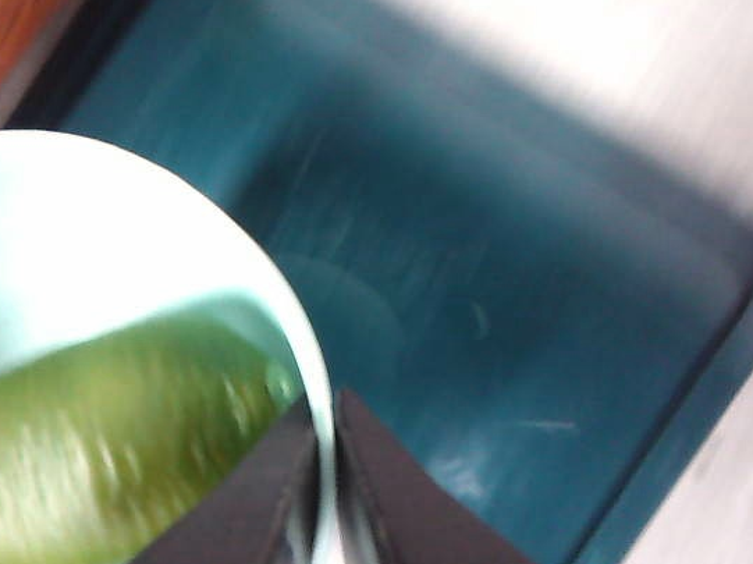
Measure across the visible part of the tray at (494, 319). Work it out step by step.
Physical size ≈ 27.1 cm
Edge pixels: (85, 6), (705, 435)
Apparent size = √((705 − 85)² + (435 − 6)²) = 754 px
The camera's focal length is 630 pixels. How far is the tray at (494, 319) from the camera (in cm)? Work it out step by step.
Depth = focal length × physical size ÷ apparent size = 630 × 27.1 ÷ 754 = 22.6 cm
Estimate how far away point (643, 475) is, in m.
0.201
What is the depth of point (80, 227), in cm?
14.2
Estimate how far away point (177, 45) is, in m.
0.241
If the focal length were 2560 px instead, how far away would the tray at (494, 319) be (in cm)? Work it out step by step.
Depth = focal length × physical size ÷ apparent size = 2560 × 27.1 ÷ 754 = 92.0 cm
